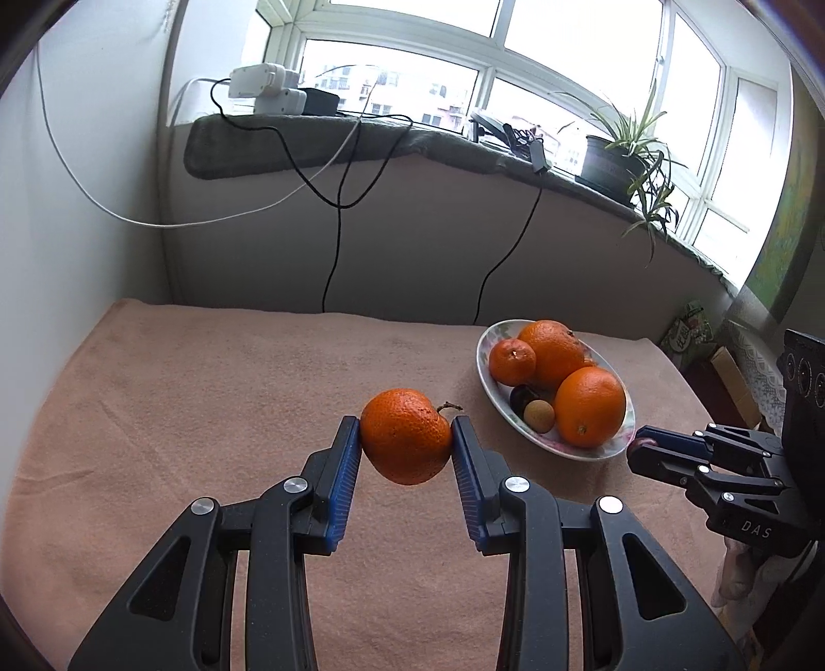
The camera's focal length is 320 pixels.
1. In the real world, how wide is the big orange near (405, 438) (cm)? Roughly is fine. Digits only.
4
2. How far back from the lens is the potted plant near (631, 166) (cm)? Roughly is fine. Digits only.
41
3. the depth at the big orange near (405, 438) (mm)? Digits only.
103
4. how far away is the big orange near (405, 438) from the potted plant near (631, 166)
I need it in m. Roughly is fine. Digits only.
0.63
